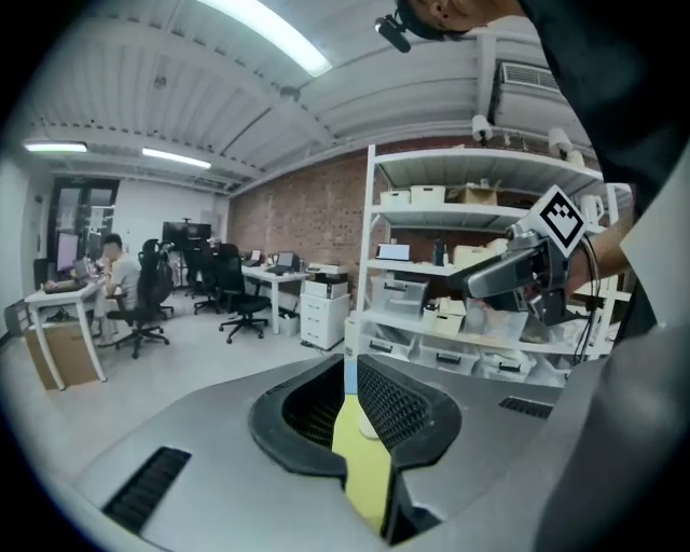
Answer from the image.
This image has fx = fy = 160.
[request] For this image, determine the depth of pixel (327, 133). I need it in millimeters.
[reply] That's 1936 millimeters.
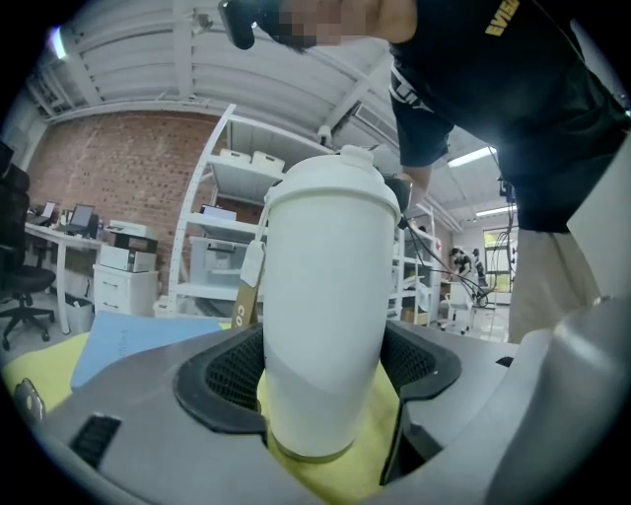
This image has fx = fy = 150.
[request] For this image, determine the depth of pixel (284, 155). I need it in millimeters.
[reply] That's 1314 millimeters.
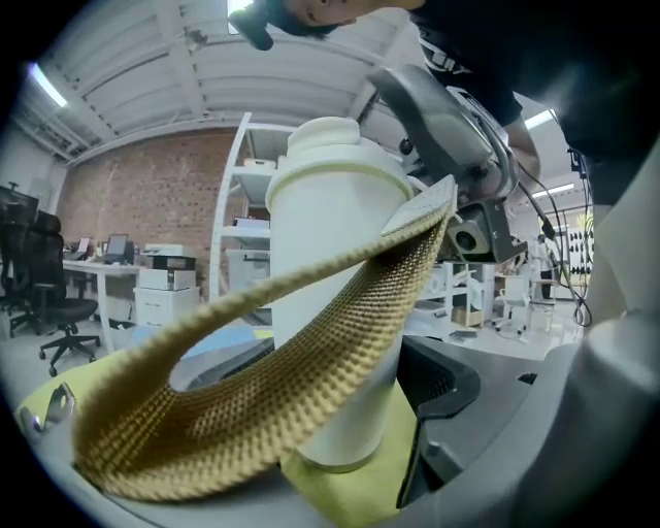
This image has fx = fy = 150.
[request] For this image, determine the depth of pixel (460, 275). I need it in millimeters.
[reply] That's 1618 millimeters.
